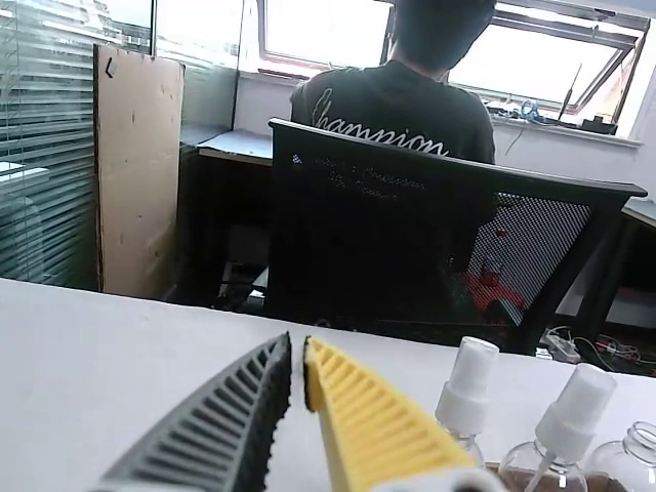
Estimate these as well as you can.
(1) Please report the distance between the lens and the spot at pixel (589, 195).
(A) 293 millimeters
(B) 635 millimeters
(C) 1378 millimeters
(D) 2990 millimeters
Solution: (B)
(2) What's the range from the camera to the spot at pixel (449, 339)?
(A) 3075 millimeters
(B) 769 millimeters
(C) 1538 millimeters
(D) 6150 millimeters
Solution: (B)
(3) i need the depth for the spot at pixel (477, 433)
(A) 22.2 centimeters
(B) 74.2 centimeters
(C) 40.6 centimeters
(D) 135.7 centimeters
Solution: (A)
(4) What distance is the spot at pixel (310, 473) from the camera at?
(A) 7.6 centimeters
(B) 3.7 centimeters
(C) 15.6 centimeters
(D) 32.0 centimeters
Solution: (D)
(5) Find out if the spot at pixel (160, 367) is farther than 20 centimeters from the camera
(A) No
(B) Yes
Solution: (B)
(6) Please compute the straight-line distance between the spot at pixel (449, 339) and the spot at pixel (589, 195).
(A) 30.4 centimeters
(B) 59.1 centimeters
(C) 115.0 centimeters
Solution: (A)
